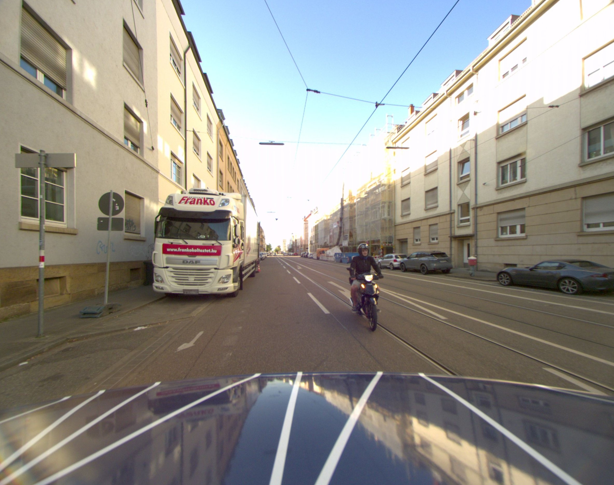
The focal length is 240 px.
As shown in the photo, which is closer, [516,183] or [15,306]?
[15,306]

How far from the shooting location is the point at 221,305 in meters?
7.47

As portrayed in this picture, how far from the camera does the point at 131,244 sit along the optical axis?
936 centimetres

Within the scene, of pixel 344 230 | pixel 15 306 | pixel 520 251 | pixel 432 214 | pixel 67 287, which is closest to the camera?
pixel 15 306

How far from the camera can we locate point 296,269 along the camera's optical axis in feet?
72.5

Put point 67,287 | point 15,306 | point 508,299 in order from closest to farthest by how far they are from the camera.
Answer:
point 15,306
point 67,287
point 508,299

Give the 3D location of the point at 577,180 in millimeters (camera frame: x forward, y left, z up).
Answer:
(11770, -12758, 2885)

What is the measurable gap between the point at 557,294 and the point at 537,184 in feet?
23.4

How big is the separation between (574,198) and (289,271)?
1727cm

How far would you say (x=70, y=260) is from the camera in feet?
21.1

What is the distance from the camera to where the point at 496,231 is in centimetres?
1573

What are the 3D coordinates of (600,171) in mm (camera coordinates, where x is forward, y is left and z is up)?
(11004, -12862, 3098)

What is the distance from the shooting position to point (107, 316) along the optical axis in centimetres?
538

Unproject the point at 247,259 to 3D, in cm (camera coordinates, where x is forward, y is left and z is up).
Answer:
(1065, 274, -80)

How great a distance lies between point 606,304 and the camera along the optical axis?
7799 millimetres

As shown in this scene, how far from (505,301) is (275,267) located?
68.3 feet

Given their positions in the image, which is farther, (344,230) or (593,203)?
(344,230)

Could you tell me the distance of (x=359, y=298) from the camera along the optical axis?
491 cm

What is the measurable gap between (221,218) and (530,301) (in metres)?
10.4

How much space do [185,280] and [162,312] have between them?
3.49 ft

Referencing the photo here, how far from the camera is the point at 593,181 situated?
11120 millimetres

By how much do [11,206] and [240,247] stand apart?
5660mm

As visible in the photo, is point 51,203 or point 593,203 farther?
point 593,203
